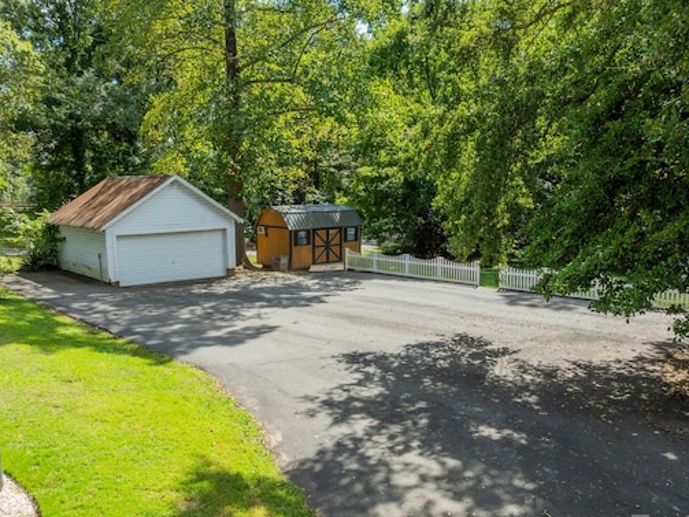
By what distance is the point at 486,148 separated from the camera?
30.6 feet

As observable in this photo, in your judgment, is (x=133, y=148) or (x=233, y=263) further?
(x=133, y=148)

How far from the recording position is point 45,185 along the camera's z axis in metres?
31.1

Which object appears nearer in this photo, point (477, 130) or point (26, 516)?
point (26, 516)

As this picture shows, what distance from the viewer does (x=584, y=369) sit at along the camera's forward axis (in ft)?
31.4

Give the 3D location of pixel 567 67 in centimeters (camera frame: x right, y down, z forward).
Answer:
(341, -291, 842)

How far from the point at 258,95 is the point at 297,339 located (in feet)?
39.2

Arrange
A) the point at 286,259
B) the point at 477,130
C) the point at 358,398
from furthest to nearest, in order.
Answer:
the point at 286,259 > the point at 477,130 > the point at 358,398

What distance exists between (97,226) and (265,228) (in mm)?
8008

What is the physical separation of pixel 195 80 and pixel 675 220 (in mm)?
18560

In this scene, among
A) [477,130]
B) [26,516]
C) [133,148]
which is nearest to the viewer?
[26,516]

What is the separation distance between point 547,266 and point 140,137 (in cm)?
2322

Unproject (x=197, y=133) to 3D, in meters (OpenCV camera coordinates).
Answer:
(-5.81, -4.93, 21.45)

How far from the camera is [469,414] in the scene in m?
7.56

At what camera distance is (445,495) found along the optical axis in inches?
214

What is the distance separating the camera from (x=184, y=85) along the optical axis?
21536mm

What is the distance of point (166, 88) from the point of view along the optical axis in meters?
27.4

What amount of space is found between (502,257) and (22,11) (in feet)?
85.4

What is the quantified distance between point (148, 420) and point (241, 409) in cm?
131

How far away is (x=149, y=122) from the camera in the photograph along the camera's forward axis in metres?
22.0

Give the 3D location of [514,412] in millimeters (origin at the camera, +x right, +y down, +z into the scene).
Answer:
(2391, 2165, 7664)

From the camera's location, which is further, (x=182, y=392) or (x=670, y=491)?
(x=182, y=392)

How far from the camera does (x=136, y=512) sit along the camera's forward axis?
4824 mm
